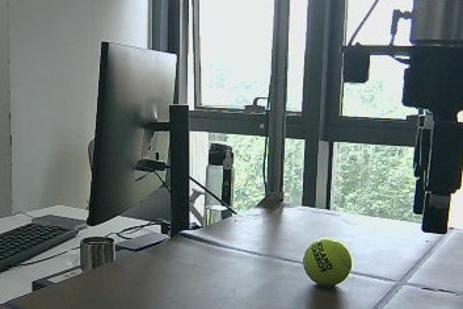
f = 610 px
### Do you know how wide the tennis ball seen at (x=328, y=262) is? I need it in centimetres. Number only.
6.5

